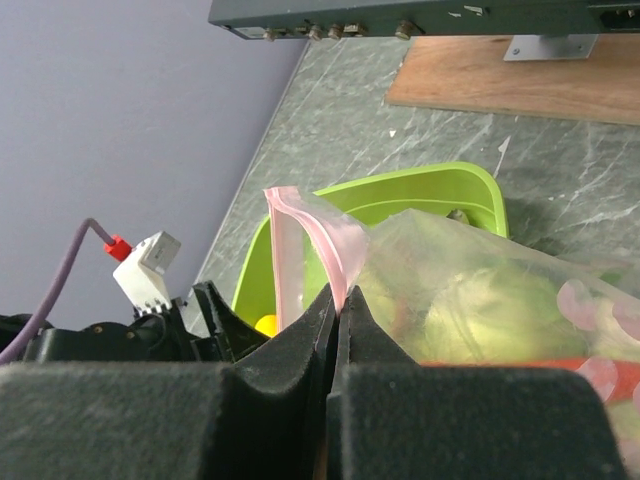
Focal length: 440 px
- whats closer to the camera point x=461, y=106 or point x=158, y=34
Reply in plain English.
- Point x=461, y=106 is closer.
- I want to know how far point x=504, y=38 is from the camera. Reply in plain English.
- It's 51.1 centimeters away.
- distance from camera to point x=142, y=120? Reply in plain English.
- About 77.2 centimeters from the camera.
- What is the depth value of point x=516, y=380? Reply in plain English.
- Roughly 3.1 centimeters.
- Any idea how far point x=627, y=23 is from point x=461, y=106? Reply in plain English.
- Roughly 36.4 centimeters.
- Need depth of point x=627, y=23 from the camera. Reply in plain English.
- 17.5 centimeters from the camera.
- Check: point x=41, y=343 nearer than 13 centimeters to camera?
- No
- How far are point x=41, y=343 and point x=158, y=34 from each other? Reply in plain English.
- Looks like 63.0 centimeters.
